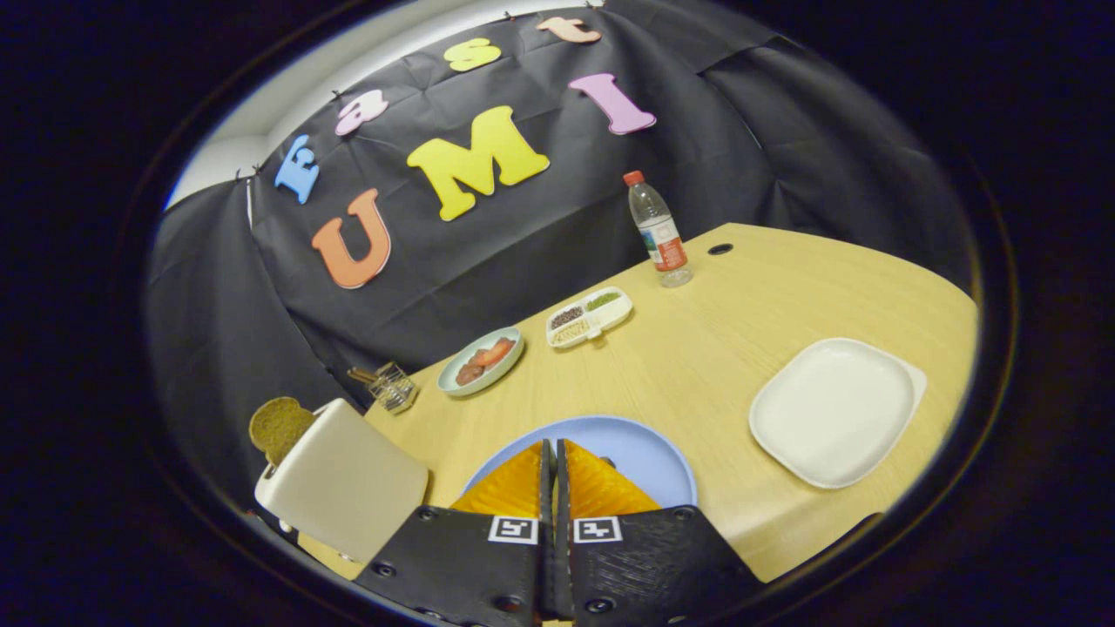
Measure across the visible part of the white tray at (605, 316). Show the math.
Physical span ≈ 16.7 cm
Edges: (546, 334), (630, 300)
Span in the image = √((630 − 546)² + (334 − 300)²) = 91 px
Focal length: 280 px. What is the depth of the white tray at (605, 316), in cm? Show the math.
Distance = focal length × physical span / span in the image = 280 × 16.7 / 91 = 51.4 cm
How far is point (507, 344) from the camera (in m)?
0.55
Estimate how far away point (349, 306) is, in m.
0.72
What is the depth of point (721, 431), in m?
0.19
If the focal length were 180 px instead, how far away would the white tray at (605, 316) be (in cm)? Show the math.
Distance = focal length × physical span / span in the image = 180 × 16.7 / 91 = 33.0 cm
